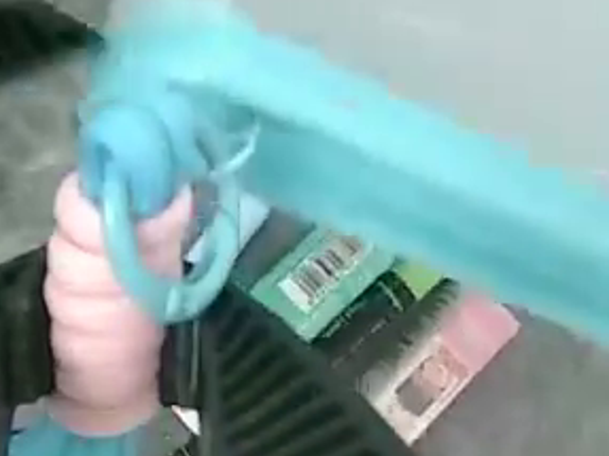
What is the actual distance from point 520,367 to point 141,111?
18.8 cm

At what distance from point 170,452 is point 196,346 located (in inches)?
5.37

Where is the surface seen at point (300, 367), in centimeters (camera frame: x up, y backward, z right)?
(-1.6, -11.1, -0.1)

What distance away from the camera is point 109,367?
0.406 feet

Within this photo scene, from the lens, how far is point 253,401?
4.22 inches

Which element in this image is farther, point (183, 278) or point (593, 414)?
point (593, 414)

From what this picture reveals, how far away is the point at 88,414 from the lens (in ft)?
0.423

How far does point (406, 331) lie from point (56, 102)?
10.9cm

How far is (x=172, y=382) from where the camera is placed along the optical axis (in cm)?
12.7

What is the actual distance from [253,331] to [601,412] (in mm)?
194

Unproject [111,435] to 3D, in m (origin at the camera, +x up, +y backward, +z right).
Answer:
(-0.029, -0.132, -0.027)

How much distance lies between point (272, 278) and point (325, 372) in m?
0.129

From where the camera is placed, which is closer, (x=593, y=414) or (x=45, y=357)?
(x=45, y=357)

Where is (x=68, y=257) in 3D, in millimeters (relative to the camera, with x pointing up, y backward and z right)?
(-4, -120, -30)

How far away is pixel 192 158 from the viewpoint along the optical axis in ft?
0.399

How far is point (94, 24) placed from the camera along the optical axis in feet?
0.749

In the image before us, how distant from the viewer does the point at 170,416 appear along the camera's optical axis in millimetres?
250

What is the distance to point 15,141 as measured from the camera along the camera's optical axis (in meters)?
0.227

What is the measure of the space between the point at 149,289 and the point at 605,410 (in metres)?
0.200

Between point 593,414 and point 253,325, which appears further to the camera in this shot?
point 593,414

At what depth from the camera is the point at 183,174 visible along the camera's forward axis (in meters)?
0.119
